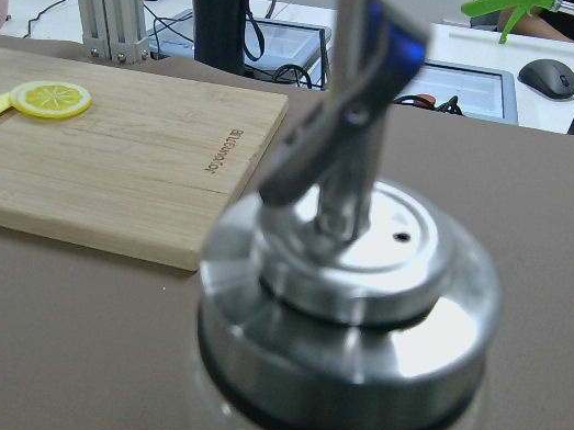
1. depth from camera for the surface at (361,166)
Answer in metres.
about 0.088 m
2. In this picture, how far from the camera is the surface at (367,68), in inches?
about 3.1 in
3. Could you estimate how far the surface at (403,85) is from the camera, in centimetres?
about 8.1 cm
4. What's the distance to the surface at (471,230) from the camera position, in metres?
about 0.365 m
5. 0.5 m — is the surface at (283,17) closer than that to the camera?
no
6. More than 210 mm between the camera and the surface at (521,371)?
yes
